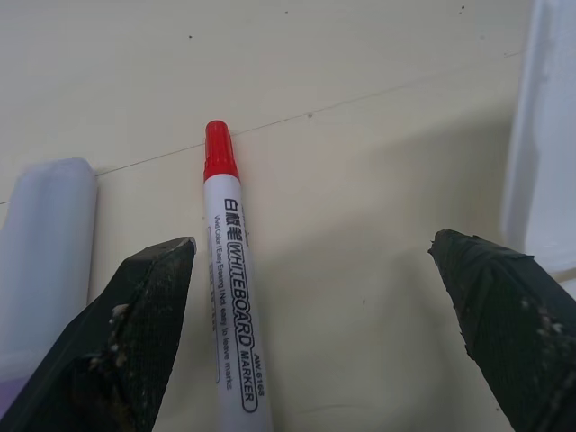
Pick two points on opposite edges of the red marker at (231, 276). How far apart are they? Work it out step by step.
Physical span ≈ 1.3 cm
Edges: (210, 278), (251, 275)
Apparent span = √((251 - 210)² + (278 - 275)²) = 41 px
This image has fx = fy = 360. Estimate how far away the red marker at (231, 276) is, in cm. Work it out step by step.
Distance = focal length × physical span / apparent span = 360 × 1.3 / 41 = 11.4 cm
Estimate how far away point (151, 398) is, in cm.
6.9
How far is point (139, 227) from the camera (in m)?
0.139
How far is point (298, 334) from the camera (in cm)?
11.3
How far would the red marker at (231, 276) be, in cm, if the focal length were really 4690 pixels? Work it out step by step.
Distance = focal length × physical span / apparent span = 4690 × 1.3 / 41 = 148.7 cm
